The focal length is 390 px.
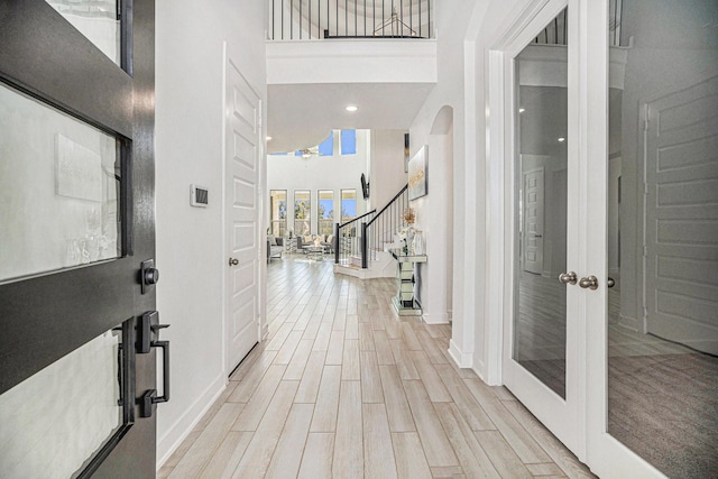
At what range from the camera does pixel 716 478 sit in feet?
4.00

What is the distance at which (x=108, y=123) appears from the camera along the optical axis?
0.88 meters

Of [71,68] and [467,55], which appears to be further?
[467,55]

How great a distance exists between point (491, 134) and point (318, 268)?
26.6 feet

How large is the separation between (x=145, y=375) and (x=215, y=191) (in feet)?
5.51

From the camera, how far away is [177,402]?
1996 mm

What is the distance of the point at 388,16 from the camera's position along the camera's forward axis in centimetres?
695

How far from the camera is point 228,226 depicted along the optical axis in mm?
2785

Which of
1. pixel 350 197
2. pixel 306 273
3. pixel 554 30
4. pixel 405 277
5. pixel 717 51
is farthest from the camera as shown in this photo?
pixel 350 197

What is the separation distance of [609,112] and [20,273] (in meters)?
2.02

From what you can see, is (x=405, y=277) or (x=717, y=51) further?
(x=405, y=277)

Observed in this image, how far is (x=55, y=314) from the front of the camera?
700 mm

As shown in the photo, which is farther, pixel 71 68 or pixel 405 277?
pixel 405 277

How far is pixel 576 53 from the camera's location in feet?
6.15

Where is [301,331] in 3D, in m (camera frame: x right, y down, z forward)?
(-0.62, 0.98, 4.15)

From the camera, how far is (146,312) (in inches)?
42.6

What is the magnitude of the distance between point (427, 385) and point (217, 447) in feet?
4.73

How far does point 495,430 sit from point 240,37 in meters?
3.27

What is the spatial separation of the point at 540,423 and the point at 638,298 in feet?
3.40

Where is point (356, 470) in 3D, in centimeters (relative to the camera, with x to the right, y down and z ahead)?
(-1, 106, 179)

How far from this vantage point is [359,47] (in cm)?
400

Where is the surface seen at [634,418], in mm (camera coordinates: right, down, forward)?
(1103, 719, 1553)

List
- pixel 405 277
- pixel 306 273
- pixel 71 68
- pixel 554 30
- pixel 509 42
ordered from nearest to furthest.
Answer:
pixel 71 68 → pixel 554 30 → pixel 509 42 → pixel 405 277 → pixel 306 273
